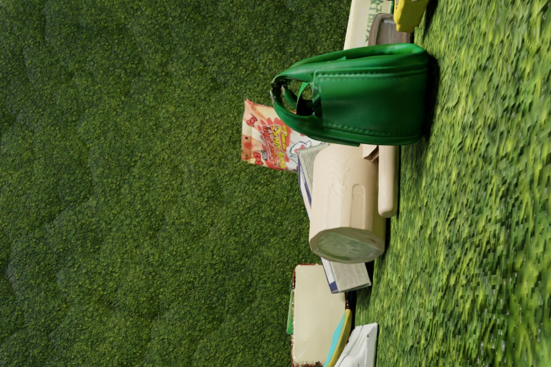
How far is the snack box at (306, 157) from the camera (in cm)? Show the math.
Edge pixels: (307, 147), (351, 291)
Physical size ~ 20.1 cm
Size in pixels = sqrt((351 - 307)**2 + (291 - 147)**2) = 151 px
Focal length ~ 570 px
Distance = focal length * physical size / size in pixels = 570 * 20.1 / 151 = 75.9 cm
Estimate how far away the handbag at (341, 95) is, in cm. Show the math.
Edge pixels: (270, 94), (427, 90)
Physical size ~ 12.5 cm
Size in pixels = sqrt((427 - 270)**2 + (94 - 90)**2) = 157 px
Distance = focal length * physical size / size in pixels = 570 * 12.5 / 157 = 45.4 cm
